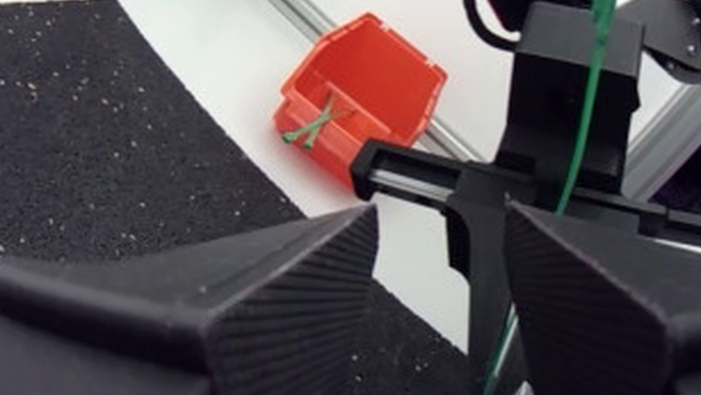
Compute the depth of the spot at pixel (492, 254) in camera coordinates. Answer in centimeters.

Around 17.2 cm.

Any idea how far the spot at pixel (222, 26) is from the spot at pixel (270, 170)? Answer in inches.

Close to 10.3 in.

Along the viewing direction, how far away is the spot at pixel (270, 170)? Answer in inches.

Somewhere near 21.1 in.

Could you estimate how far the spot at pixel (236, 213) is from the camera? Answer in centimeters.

The spot at pixel (236, 213) sits about 44.3 cm away.

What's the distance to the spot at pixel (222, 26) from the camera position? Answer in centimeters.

The camera is 67.3 cm from the spot at pixel (222, 26).

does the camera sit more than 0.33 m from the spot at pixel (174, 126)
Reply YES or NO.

YES

